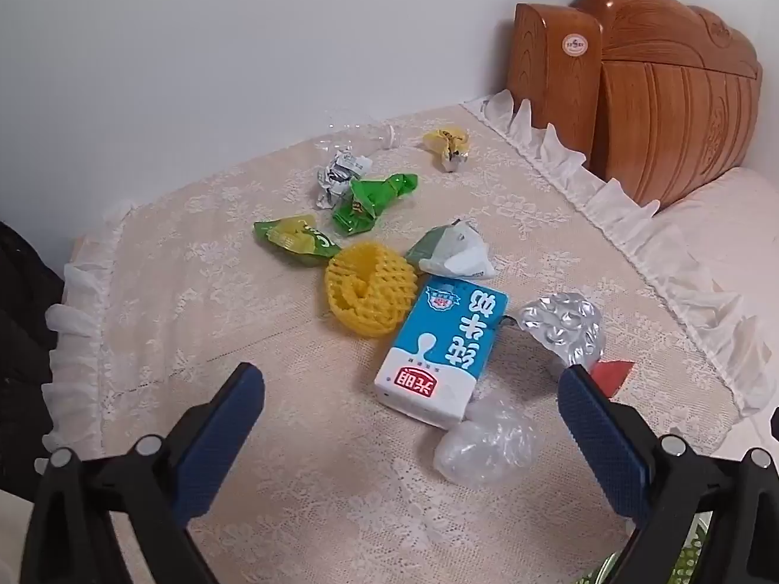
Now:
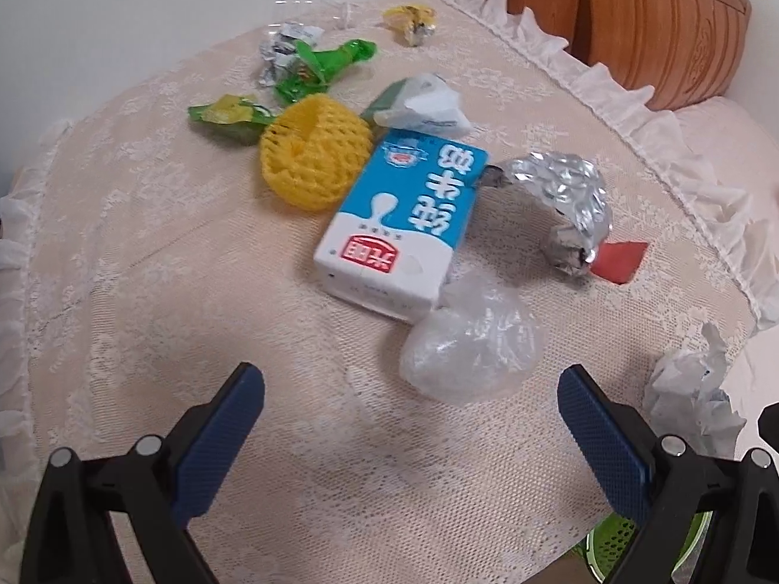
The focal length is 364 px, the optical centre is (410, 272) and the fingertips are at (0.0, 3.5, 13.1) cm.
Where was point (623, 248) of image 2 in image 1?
[613, 366]
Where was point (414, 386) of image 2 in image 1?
[443, 475]
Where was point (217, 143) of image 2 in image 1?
[281, 260]
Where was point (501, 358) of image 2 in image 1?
[505, 459]
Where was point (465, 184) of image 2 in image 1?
[488, 326]
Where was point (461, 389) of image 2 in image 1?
[477, 478]
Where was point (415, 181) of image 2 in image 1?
[450, 323]
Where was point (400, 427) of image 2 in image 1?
[431, 503]
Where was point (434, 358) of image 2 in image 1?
[459, 456]
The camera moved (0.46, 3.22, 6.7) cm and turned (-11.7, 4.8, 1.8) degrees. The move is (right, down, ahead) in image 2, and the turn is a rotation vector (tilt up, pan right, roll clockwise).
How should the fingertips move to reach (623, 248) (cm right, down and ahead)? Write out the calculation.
In image 1: (613, 366)
Lens distortion: too large to triangulate
Depth ≈ 19.9 cm
Right of the camera ≈ 13.3 cm
Down from the camera ≈ -1.5 cm
Offset = (right, down, depth) - fingertips = (13.3, -1.5, 19.9) - (0.0, 3.5, 13.1) = (13.3, -5.0, 6.8) cm
Between the fingers? no
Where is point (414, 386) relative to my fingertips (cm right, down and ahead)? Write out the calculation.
In image 1: (443, 475)
Lens distortion: too large to triangulate
Depth ≈ 16.6 cm
Right of the camera ≈ 0.2 cm
Down from the camera ≈ 5.4 cm
Offset = (right, down, depth) - fingertips = (0.2, 5.4, 16.6) - (0.0, 3.5, 13.1) = (0.2, 1.9, 3.5) cm
Between the fingers? no
